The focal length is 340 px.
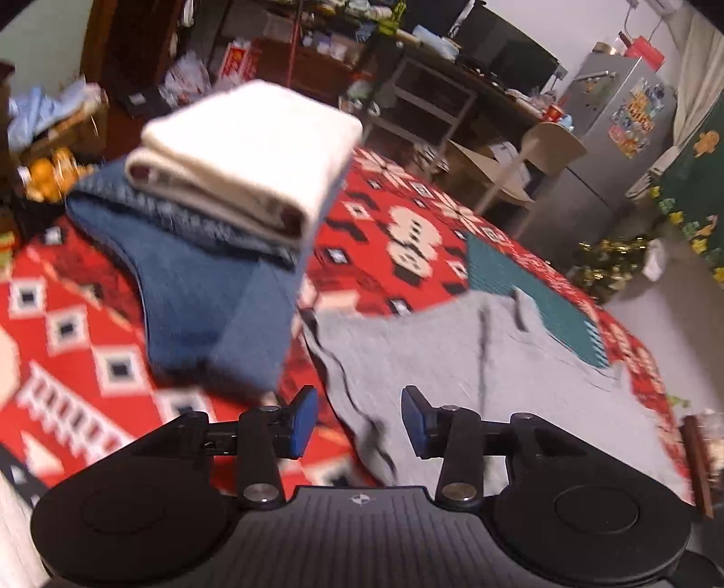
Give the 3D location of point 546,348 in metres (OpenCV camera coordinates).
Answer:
(0.194, 0.035, 0.314)

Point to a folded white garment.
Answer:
[244,149]

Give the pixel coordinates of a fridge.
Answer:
[624,113]

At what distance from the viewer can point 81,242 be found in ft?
0.552

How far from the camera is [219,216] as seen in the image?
196 millimetres

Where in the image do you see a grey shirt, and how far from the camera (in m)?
(475, 362), 0.260 m

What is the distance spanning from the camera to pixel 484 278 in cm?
37.5

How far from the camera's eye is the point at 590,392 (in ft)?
1.023

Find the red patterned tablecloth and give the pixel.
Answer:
[68, 339]

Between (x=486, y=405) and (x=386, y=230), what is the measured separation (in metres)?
0.202

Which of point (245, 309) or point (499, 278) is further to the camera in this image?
point (499, 278)

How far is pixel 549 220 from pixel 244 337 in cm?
182.8

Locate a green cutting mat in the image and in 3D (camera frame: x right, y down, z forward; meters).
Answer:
(543, 294), at (0.265, -0.030, 0.439)

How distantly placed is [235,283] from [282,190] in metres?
0.061

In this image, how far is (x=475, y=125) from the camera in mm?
1589

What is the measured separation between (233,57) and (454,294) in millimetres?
1919

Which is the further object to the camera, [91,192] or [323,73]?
[323,73]

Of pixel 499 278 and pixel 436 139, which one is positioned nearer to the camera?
pixel 499 278

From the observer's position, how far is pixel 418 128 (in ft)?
5.554

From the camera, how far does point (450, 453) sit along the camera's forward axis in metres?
0.075

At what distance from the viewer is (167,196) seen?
0.187 metres

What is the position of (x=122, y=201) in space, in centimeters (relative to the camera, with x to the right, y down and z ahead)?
(-16.1, -7.7, 17.5)
